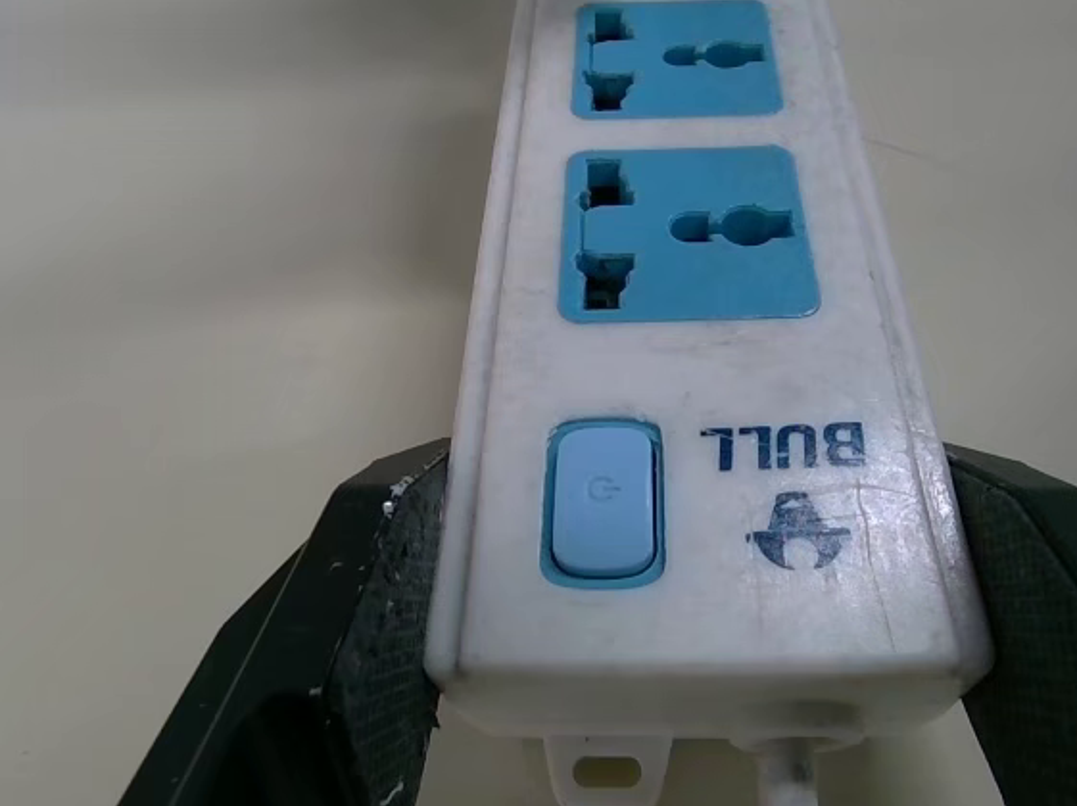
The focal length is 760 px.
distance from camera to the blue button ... 0.081 m
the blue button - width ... 0.011 m
